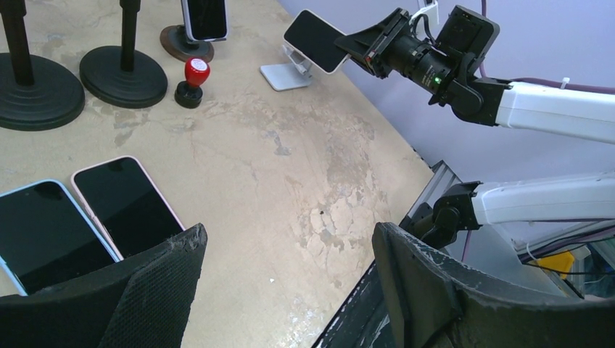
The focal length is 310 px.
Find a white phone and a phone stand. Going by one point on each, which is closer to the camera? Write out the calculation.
White phone: pixel (206, 21), depth ≈ 50.7 cm
Phone stand: pixel (41, 88), depth ≈ 37.2 cm
Comparison: 37.2 < 50.7
Answer: phone stand
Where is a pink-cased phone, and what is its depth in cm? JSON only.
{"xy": [77, 191], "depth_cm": 34.2}
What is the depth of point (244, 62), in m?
0.624
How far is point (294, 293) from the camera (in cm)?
42.6
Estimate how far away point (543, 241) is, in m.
0.742
